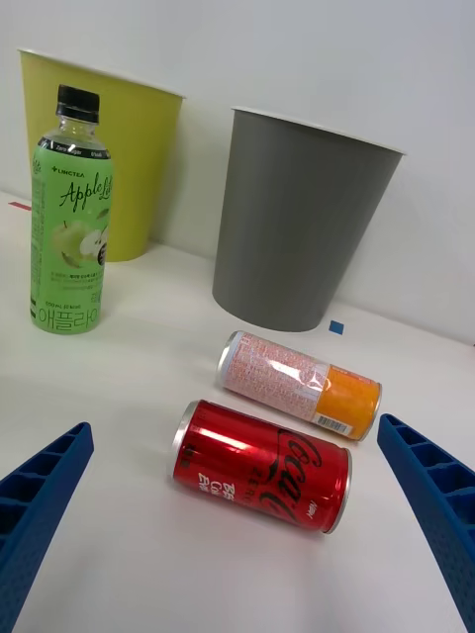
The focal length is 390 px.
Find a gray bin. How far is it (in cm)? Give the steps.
Position in the image: (292, 214)
Edge pixels: (263, 327), (320, 128)
Size in pixels = √((320 - 263)² + (327 - 128)²) = 207 px
Physical size ≈ 22.7 cm
Depth = focal length × physical size / size in pixels = 390 × 22.7 / 207 = 42.8 cm
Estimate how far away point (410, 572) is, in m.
0.234
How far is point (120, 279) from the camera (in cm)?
50.4
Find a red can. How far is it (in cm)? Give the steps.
Position in the image: (302, 480)
Edge pixels: (175, 436), (347, 496)
Size in pixels = √((347 - 175)² + (496 - 436)²) = 182 px
Physical size ≈ 10.4 cm
Depth = focal length × physical size / size in pixels = 390 × 10.4 / 182 = 22.3 cm
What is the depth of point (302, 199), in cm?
39.6
